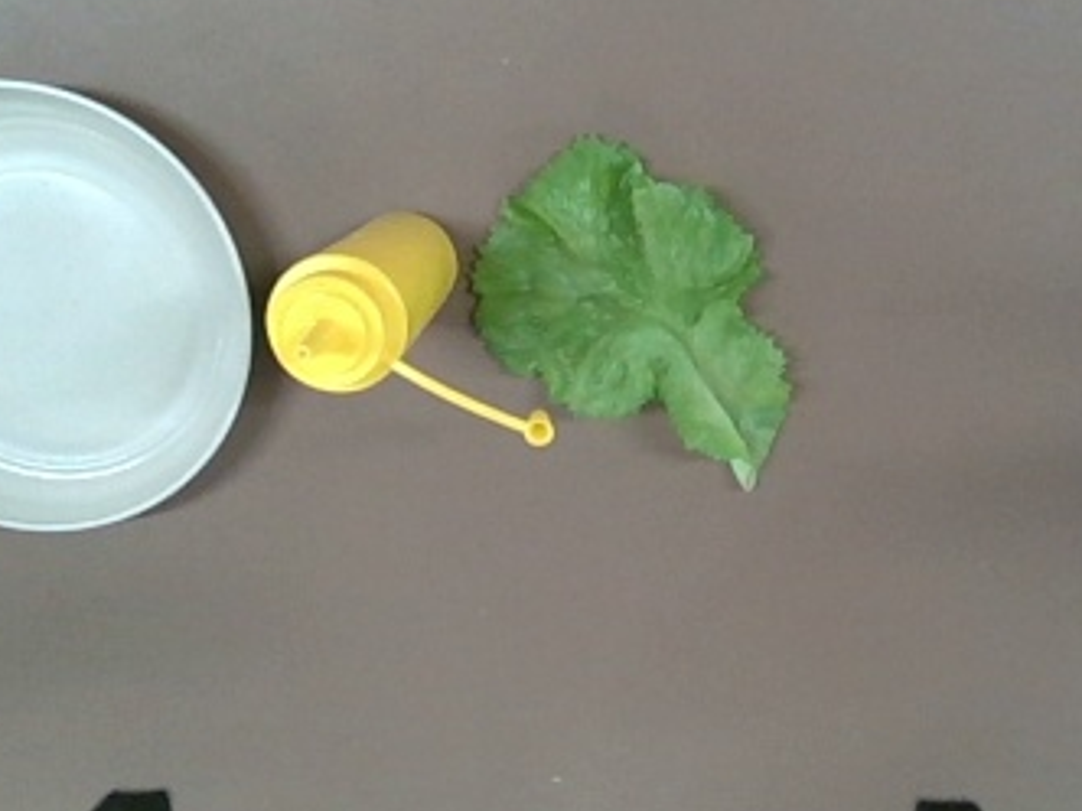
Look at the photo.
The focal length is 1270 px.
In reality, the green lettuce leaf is 14.0 cm wide.
